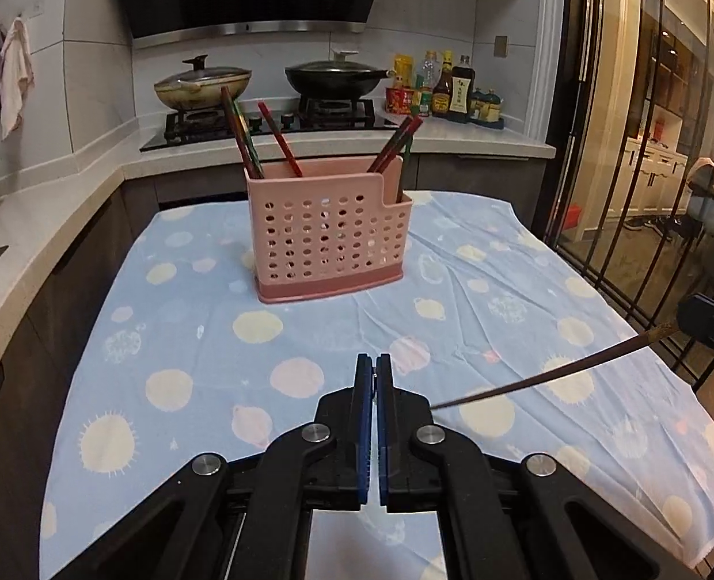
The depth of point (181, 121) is 913 mm.
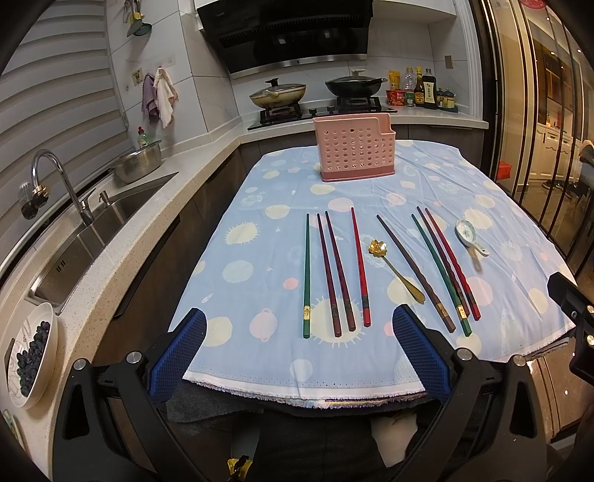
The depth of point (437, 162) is 544 mm.
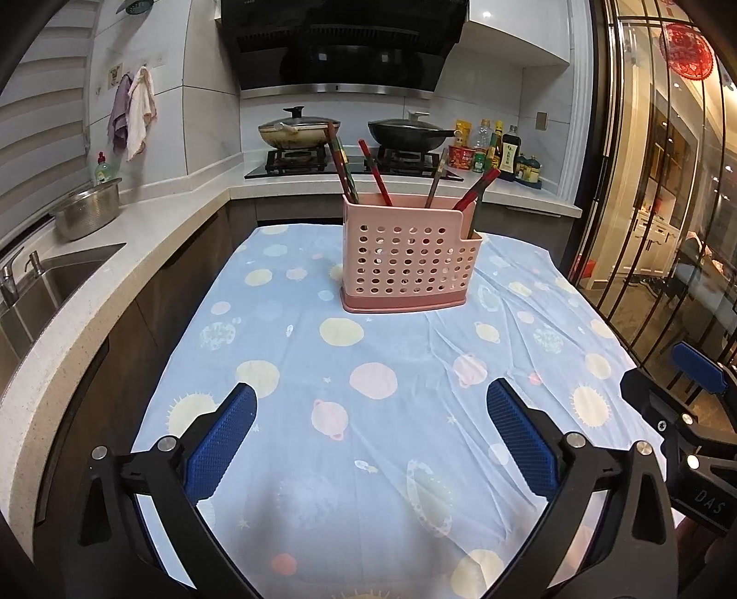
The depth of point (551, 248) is 1006 mm.
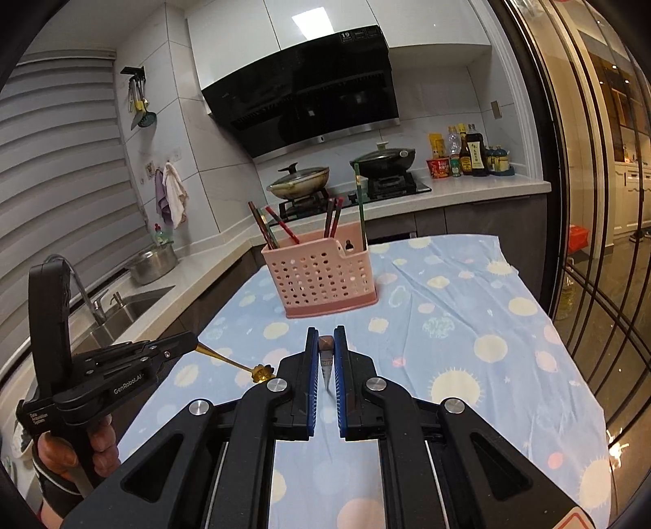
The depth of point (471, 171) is 1075 mm.
